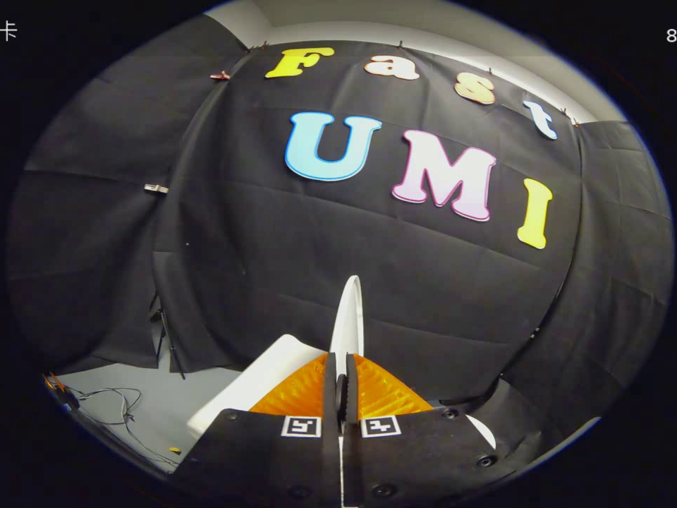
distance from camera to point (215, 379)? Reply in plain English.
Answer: The depth is 90.7 centimeters.
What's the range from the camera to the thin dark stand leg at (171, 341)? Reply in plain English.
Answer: Close to 83.1 centimeters.
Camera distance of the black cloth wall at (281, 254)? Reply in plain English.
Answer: Estimated at 78.7 centimeters.
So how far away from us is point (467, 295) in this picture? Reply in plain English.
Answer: Maybe 73.3 centimeters.
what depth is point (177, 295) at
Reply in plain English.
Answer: Depth: 82.4 centimeters.
